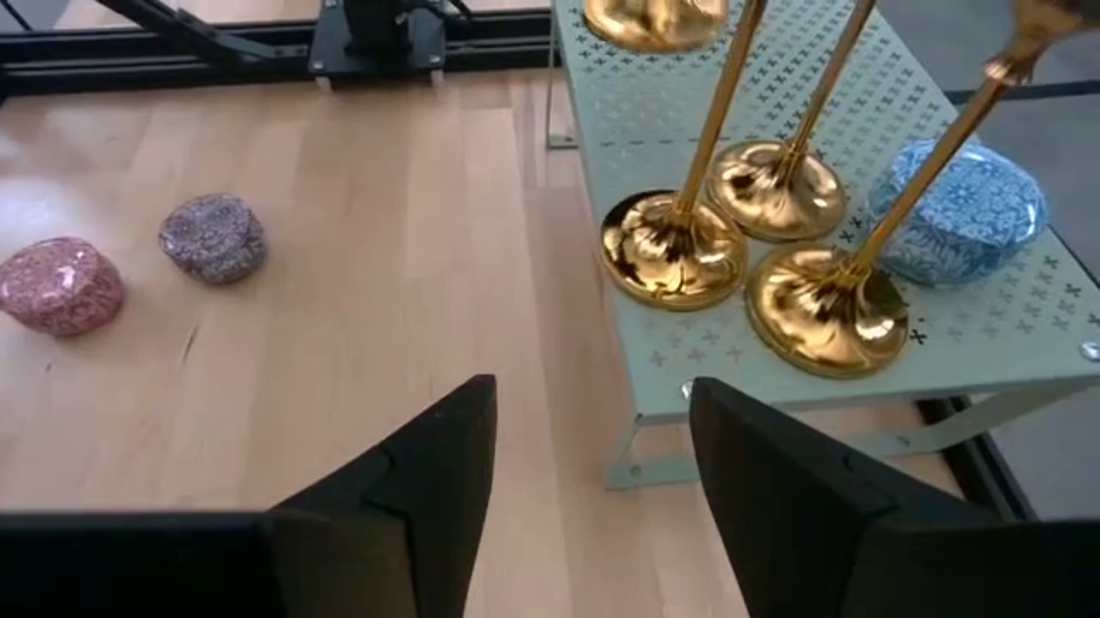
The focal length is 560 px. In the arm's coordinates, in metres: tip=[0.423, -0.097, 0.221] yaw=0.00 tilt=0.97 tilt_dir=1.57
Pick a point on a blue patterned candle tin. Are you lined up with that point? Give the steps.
Blue patterned candle tin: at (975, 220)
Where the gripper would land if it went straight down: (564, 584)
Error right in the picture ≈ 0.163 m
Error up in the picture ≈ 0.110 m
Picture right, in the arm's axes = (cos(yaw), sin(yaw)) = (cos(0.00), sin(0.00)) = (1.000, 0.000)
Picture up, in the arm's axes = (-sin(yaw), cos(yaw)) = (0.000, 1.000)
Move = error right × picture right + error up × picture up = 0.163 × (1.000, 0.000) + 0.110 × (0.000, 1.000) = (0.163, 0.110) m
Target = tip + move = (0.423, -0.097) + (0.163, 0.110) = (0.586, 0.013) m
Length of the move = √(0.163² + 0.110²) = 0.197 m
Lined up (within 0.02 m)? 0.197 ≥ 0.02, so no
